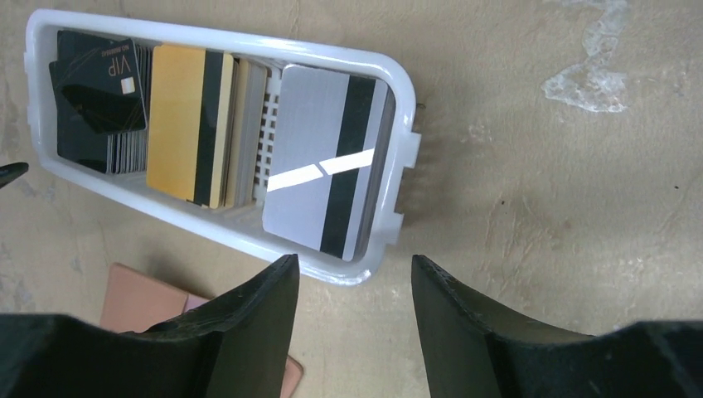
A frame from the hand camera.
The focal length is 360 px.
[request] From the camera, how far is the white tray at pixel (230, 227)?
[reply] Approximately 20.3 centimetres
[request] The gripper must shift which way to line up with the white tray, left or right?
[reply] Left
